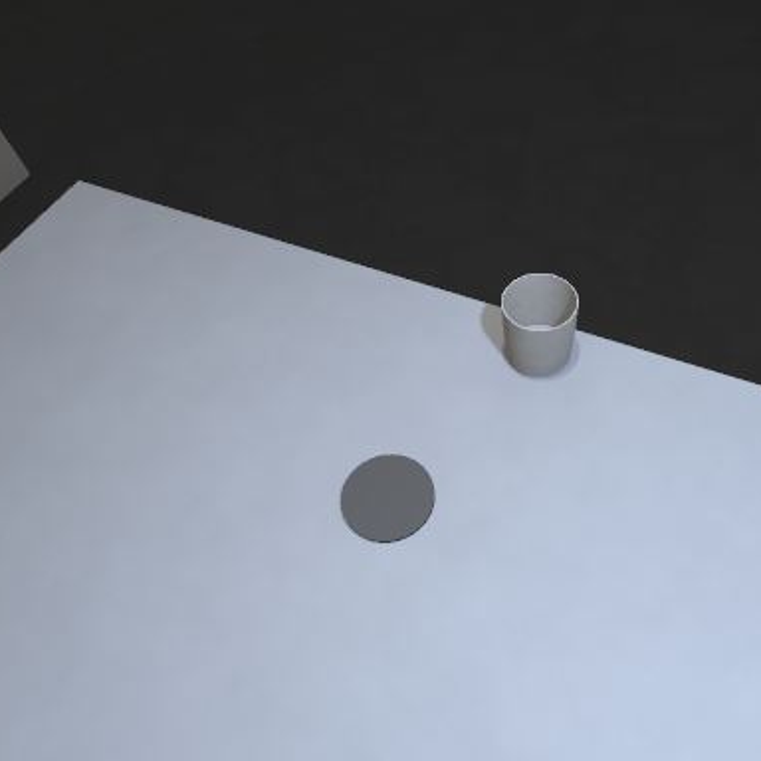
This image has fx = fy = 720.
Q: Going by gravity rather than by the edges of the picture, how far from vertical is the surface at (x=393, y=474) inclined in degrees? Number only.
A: 90
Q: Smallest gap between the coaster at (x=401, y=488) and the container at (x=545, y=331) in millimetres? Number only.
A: 137
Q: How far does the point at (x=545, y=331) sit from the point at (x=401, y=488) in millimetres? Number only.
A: 190
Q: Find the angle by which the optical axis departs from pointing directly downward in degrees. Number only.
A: 37
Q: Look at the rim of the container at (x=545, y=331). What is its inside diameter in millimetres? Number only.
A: 67
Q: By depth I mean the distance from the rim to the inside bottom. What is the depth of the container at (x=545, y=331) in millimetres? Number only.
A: 72
